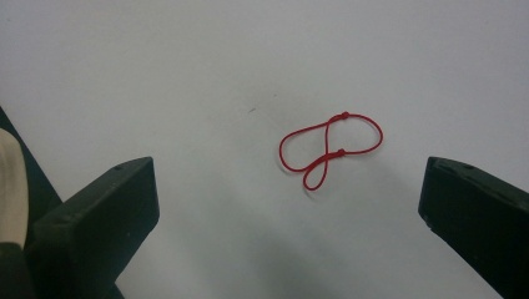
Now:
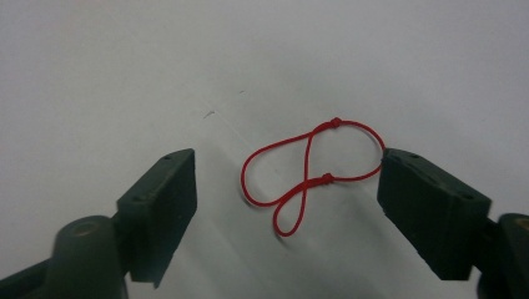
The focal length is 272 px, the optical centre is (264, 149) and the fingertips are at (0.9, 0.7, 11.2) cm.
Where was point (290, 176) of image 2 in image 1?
[313, 151]
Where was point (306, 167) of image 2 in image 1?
[326, 144]
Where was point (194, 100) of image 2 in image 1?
[240, 100]
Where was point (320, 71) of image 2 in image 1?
[331, 81]
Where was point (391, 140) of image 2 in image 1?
[386, 127]
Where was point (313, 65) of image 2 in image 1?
[327, 77]
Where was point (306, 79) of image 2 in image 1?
[322, 86]
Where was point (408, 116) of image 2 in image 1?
[397, 111]
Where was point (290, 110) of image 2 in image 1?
[311, 107]
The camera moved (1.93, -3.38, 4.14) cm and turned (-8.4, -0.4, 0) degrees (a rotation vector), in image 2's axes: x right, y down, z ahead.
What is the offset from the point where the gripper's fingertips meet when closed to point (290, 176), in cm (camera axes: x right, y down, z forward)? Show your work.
In image 1: (313, 151)
Lens distortion: small
Without the rotation = (313, 151) rotated by (8.4, 0.4, 0) degrees = (315, 111)
Shift in y = 111 - 176 = -65 px
Pixels from centre = 111 - 149 = -38 px
Depth = (focal length * move down - pixels from centre * move ahead) / shift = (272 * (-3.38) - (-38) * 4.14) / (-65) = (-919.36 - (-157.32)) / (-65) = -762.04 / (-65) = 11.7 cm
Right of the camera = (x - centre x) * depth / focal length = (290 - 264) * 11.7 / 272 = 1.1 cm
Down from the camera = (y - centre y) * depth / focal length = (176 - 149) * 11.7 / 272 = 1.2 cm
From the fingertips = (right, down, depth) - fingertips = (1.1, 1.2, 11.7) - (0.9, 0.7, 11.2) = (0.2, 0.5, 0.5) cm
Between the fingers? yes
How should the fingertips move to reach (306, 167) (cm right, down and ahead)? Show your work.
In image 1: (326, 144)
Lens distortion: small
Without the rotation = (326, 144) rotated by (8.4, 0.4, 0) degrees = (329, 104)
Shift in y = 104 - 167 = -63 px
Pixels from centre = 104 - 149 = -45 px
Depth = (focal length * move down - pixels from centre * move ahead) / shift = (272 * (-3.38) - (-45) * 4.14) / (-63) = (-919.36 - (-186.3)) / (-63) = -733.06 / (-63) = 11.6 cm
Right of the camera = (x - centre x) * depth / focal length = (306 - 264) * 11.6 / 272 = 1.8 cm
Down from the camera = (y - centre y) * depth / focal length = (167 - 149) * 11.6 / 272 = 0.8 cm
From the fingertips = (right, down, depth) - fingertips = (1.8, 0.8, 11.6) - (0.9, 0.7, 11.2) = (0.9, 0.1, 0.4) cm
Between the fingers? yes
